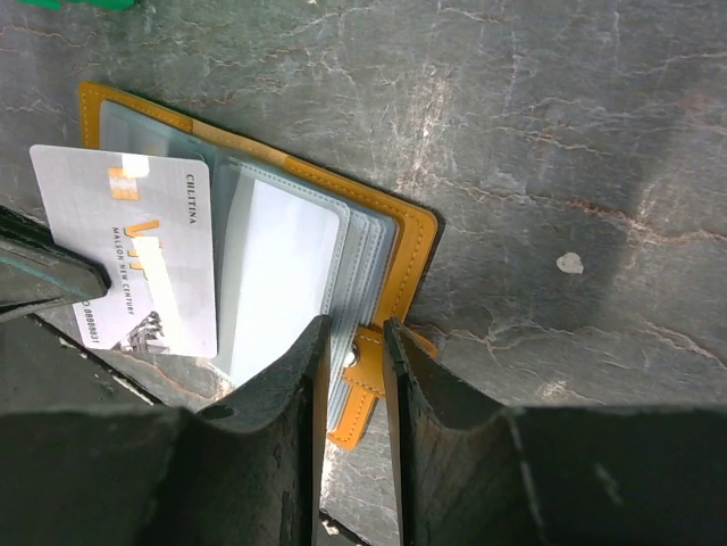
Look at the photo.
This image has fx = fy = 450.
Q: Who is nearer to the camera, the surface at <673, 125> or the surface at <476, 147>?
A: the surface at <673, 125>
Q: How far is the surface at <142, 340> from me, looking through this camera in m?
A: 0.182 m
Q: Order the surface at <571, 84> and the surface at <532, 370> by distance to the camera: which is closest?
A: the surface at <571, 84>
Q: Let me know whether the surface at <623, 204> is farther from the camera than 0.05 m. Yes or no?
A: yes
